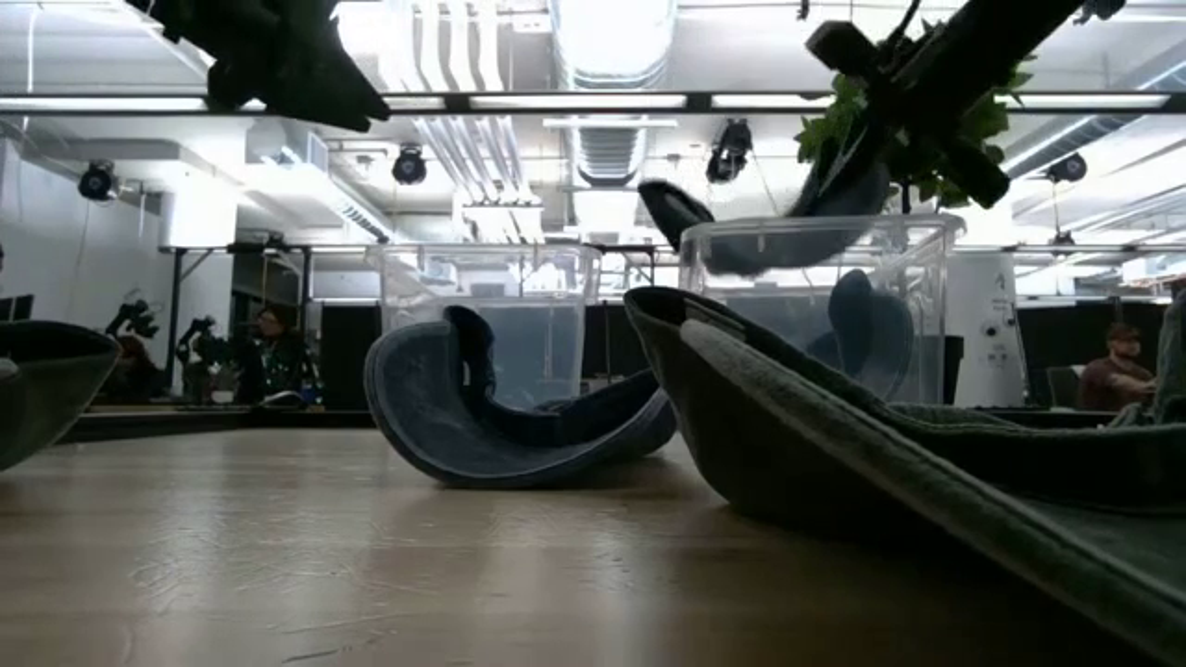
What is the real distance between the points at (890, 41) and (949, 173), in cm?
11.7
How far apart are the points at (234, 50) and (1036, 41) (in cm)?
54.9
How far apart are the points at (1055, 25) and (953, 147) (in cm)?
9.3
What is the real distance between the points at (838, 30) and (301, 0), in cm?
35.5
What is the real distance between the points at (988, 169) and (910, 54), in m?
0.105
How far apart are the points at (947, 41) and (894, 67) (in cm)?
4.7
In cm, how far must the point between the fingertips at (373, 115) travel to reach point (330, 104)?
3.6
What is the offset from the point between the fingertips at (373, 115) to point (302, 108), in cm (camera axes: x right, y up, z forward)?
-5.2, 0.1, -1.5
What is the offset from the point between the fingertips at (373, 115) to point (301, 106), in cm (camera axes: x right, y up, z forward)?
-5.3, 0.2, -1.5
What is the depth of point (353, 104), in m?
0.462
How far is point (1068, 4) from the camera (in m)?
0.392
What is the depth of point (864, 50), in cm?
42.4
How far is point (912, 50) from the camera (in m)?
0.459
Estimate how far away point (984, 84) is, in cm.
42.2
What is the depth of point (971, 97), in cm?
42.8
